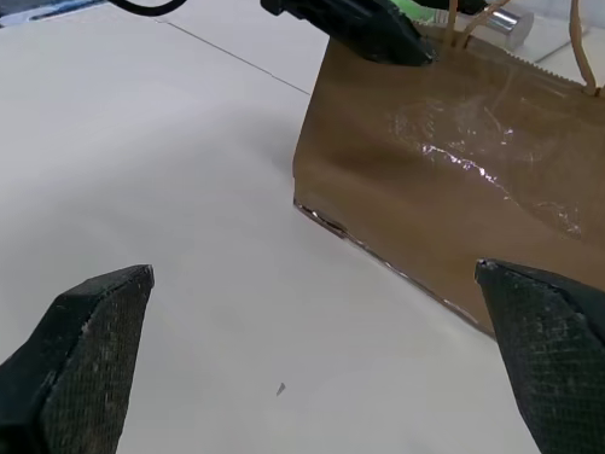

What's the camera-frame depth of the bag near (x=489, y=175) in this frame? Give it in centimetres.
24.1
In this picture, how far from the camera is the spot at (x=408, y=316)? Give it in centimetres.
26.3
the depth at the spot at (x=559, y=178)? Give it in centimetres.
22.4
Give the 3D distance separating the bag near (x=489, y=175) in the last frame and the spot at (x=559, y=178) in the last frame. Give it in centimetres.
3.0
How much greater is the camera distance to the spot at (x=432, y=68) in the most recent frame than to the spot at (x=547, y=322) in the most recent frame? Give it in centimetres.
16.2
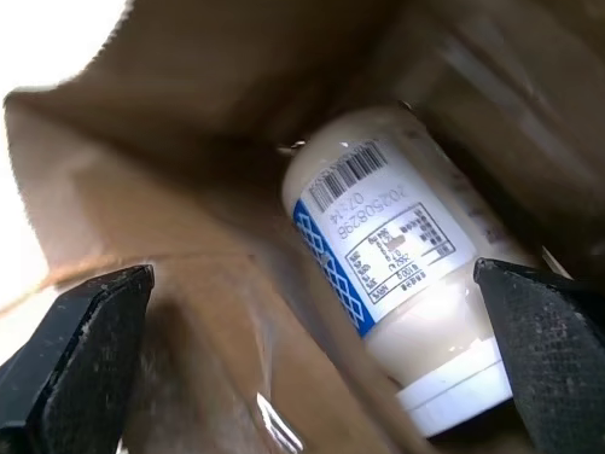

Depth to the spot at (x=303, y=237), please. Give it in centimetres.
14.0
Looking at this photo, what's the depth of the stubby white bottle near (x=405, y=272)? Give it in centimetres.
11.7
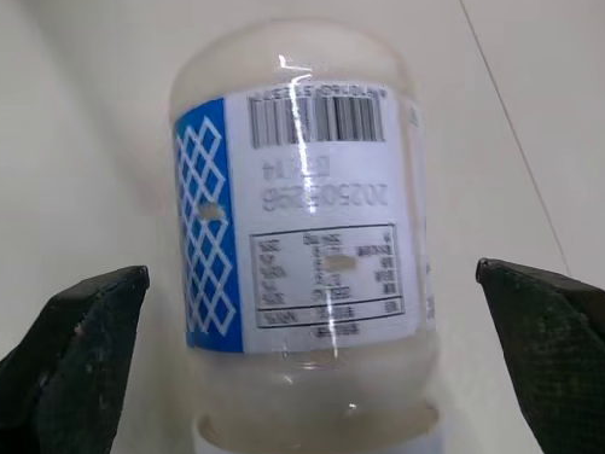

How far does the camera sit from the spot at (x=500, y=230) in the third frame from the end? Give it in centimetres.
24.1
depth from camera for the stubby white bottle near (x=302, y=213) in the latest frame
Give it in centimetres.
8.4
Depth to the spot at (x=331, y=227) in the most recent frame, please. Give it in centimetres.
8.5
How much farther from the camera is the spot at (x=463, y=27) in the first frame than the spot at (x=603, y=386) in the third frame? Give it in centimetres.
18.5
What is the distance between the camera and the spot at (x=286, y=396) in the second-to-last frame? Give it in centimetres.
9.1
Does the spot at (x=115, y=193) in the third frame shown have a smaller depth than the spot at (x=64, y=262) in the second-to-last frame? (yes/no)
no
